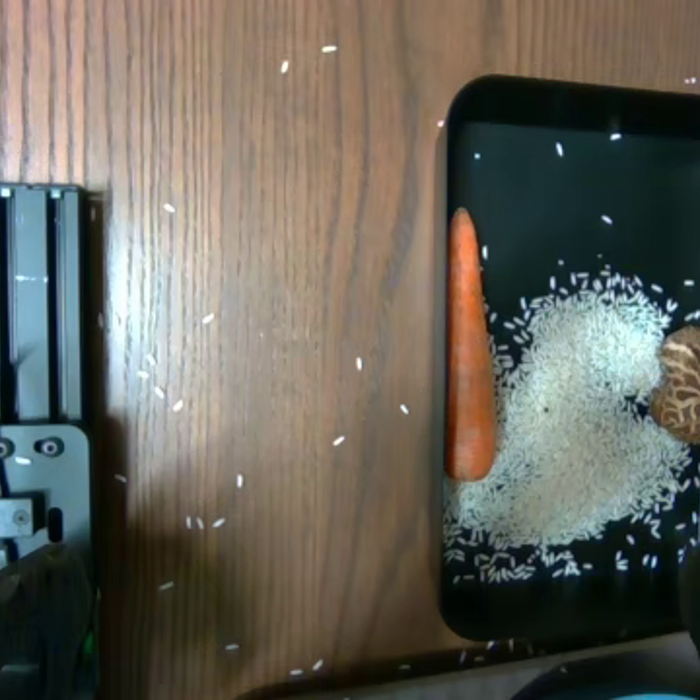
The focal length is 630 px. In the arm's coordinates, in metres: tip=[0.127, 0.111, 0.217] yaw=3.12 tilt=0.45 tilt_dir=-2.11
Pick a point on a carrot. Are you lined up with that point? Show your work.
Carrot: at (473, 420)
Going straight down, the gripper lands at: (279, 387)
Error right in the picture ≈ 0.093 m
Error up in the picture ≈ -0.015 m
Picture right, in the arm's axes = (cos(yaw), sin(yaw)) = (cos(3.12), sin(3.12)) = (-1.000, 0.022)
Picture up, in the arm's axes = (-sin(yaw), cos(yaw)) = (-0.022, -1.000)
Move = error right × picture right + error up × picture up = 0.093 × (-1.000, 0.022) + (-0.015) × (-0.022, -1.000) = (-0.093, 0.017) m
New position = tip + move = (0.127, 0.111) + (-0.093, 0.017) = (0.034, 0.128) m
Length of the move = √((-0.093)² + 0.017²) = 0.095 m
Lined up (within 0.02 m)? 0.095 ≥ 0.02, so no
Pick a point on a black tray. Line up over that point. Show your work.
Black tray: at (685, 177)
Going straight down, the gripper lands at: (279, 387)
Error right in the picture ≈ 0.226 m
Error up in the picture ≈ 0.116 m
Picture right, in the arm's axes = (cos(yaw), sin(yaw)) = (cos(3.12), sin(3.12)) = (-1.000, 0.022)
Picture up, in the arm's axes = (-sin(yaw), cos(yaw)) = (-0.022, -1.000)
Move = error right × picture right + error up × picture up = 0.226 × (-1.000, 0.022) + 0.116 × (-0.022, -1.000) = (-0.229, -0.111) m
New position = tip + move = (0.127, 0.111) + (-0.229, -0.111) = (-0.102, 0.000) m
Length of the move = √((-0.229)² + (-0.111)²) = 0.254 m
Lined up before moving (within 0.02 m)? 0.254 ≥ 0.02, so no
